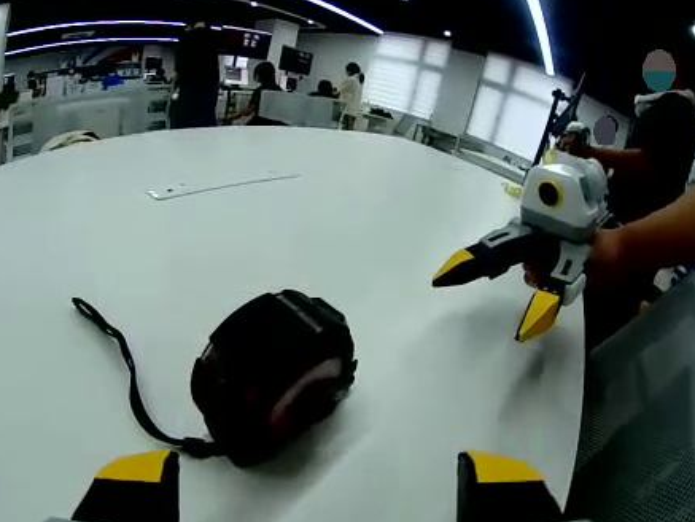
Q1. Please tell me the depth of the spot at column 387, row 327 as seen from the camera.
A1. 0.293m

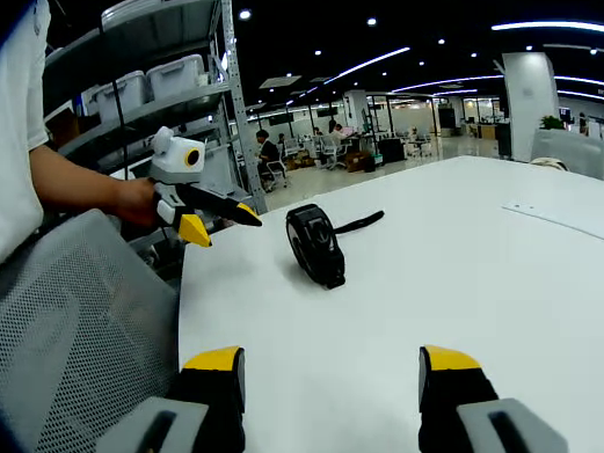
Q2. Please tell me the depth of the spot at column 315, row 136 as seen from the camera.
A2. 5.530m

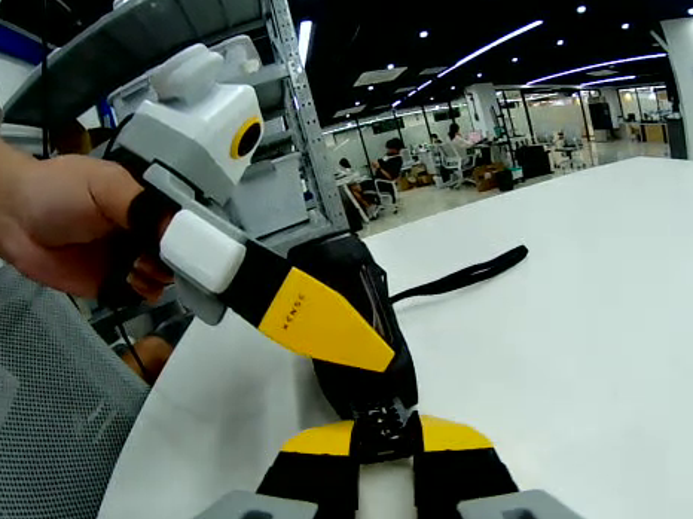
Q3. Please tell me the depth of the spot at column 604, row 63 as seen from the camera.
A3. 3.655m

